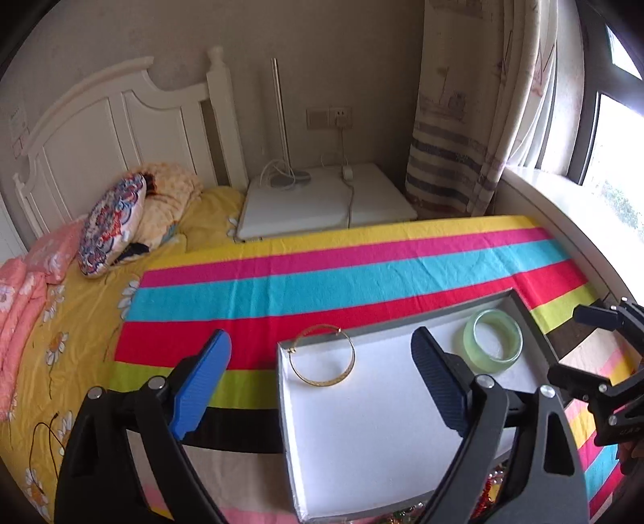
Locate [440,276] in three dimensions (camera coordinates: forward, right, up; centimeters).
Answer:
(30.9, 16.1, -1.5)

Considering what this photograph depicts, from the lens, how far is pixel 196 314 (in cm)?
28.7

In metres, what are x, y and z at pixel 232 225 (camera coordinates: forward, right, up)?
(0.722, -0.272, 0.122)

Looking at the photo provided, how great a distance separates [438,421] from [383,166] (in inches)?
39.50

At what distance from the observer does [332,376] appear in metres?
0.222

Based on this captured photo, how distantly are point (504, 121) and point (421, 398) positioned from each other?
567 mm

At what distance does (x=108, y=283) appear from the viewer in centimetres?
57.5

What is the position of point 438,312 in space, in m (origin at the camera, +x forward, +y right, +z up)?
(0.237, 0.122, -0.049)

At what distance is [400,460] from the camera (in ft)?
0.514

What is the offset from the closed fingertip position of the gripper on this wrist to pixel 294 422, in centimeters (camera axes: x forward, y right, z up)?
(5.9, -2.4, -10.5)

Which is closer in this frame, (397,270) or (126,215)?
(397,270)

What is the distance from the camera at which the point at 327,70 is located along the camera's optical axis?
0.699 m

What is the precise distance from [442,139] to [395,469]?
2.541ft

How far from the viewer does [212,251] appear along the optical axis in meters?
0.375

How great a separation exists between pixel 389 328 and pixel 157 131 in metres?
1.011

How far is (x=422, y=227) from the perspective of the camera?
38.9 centimetres

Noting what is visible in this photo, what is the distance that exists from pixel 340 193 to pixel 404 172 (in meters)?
0.428

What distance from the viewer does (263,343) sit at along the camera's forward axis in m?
0.257

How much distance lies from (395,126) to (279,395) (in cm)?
102.1

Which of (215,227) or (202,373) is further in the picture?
(215,227)

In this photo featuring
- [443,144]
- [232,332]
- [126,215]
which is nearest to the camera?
[232,332]

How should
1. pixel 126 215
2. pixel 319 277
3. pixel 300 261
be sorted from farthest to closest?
pixel 126 215 → pixel 300 261 → pixel 319 277

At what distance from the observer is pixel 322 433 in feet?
0.599

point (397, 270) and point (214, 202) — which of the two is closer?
point (397, 270)

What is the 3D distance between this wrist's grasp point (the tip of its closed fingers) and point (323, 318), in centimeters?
14.9

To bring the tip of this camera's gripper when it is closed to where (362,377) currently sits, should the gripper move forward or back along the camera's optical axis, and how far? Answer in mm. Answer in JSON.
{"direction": "forward", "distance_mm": 89}

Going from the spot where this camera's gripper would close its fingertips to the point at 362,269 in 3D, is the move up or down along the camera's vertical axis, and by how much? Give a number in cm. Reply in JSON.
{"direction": "up", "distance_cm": 3.0}
